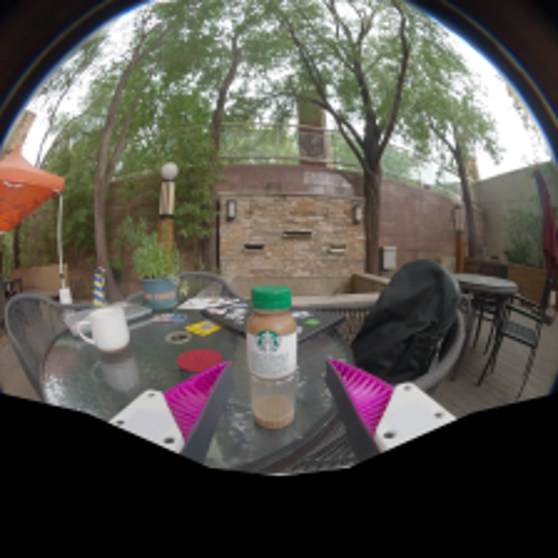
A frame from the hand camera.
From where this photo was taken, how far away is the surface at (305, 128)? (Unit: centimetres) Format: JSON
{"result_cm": 337.9}
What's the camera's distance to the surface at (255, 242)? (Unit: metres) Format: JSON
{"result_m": 3.458}
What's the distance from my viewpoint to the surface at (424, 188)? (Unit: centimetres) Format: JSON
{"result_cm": 407.1}
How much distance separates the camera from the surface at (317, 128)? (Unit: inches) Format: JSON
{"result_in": 134.9}
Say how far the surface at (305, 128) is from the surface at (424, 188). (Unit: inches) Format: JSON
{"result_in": 125.5}
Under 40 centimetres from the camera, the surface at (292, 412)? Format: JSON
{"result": true}
